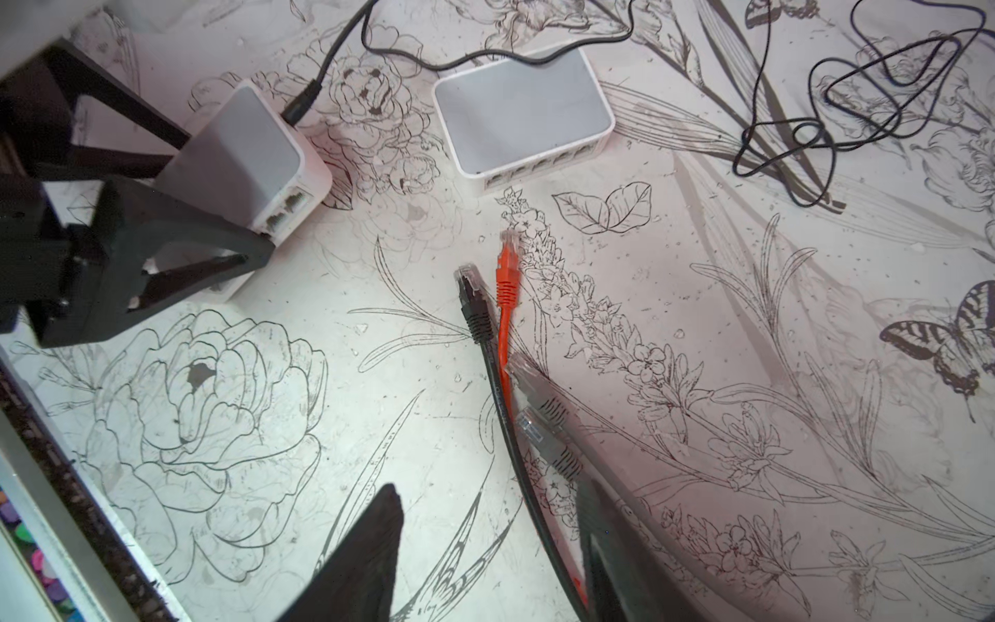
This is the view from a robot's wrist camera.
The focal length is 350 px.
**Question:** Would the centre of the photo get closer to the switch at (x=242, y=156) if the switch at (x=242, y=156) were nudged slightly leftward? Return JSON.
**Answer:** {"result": "no"}

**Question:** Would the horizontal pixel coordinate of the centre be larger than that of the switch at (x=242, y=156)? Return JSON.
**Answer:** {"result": "yes"}

